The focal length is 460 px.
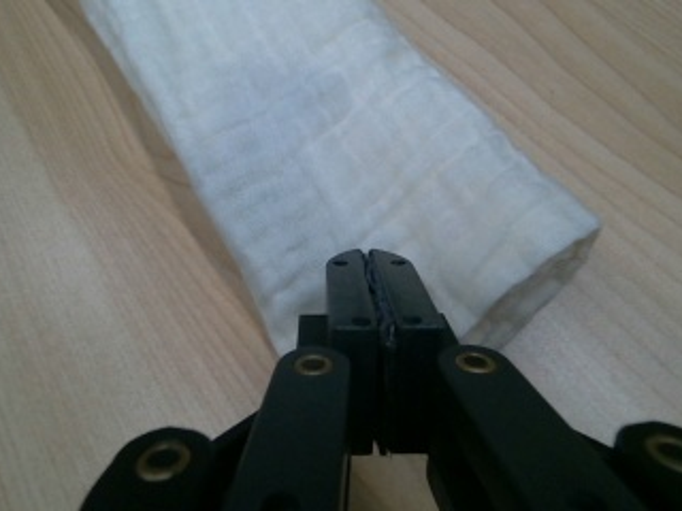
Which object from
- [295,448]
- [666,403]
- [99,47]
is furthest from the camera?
[99,47]

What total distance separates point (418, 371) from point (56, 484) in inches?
3.53

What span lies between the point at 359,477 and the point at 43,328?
0.289ft

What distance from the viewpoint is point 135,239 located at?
0.415 ft

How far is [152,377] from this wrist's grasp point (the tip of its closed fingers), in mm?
57

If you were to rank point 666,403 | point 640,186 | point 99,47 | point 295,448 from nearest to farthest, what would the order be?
point 295,448 → point 666,403 → point 640,186 → point 99,47

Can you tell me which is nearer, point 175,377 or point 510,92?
point 175,377

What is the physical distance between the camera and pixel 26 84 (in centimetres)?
14.9

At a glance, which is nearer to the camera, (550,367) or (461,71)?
(550,367)

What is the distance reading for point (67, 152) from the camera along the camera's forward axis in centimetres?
13.8

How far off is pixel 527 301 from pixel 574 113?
0.070 m

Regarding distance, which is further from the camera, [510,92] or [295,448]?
[510,92]

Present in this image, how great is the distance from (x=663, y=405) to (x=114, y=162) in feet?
0.519

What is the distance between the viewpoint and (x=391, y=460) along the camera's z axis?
0.345 feet

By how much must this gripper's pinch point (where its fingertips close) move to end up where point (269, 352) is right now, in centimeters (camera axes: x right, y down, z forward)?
(-2.3, 1.8, 0.2)

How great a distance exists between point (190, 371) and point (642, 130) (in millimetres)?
143

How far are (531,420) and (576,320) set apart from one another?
6.8cm

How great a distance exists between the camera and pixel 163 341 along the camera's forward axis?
0.380 feet

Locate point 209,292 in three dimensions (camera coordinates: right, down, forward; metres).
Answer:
(-0.034, 0.010, 0.120)

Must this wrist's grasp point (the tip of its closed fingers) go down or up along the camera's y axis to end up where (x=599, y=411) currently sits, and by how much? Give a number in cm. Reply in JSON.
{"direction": "down", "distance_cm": 3.0}

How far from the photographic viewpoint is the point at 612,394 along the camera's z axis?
0.360 ft

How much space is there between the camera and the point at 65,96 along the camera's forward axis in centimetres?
14.6

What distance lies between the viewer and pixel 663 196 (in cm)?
12.9

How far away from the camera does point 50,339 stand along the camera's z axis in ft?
0.382

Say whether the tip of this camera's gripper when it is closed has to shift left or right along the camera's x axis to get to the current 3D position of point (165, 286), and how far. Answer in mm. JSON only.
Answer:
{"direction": "left", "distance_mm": 52}

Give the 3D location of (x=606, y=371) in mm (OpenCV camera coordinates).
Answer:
(63, 28, 112)

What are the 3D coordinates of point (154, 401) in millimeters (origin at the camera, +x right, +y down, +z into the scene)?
(-45, 35, 110)
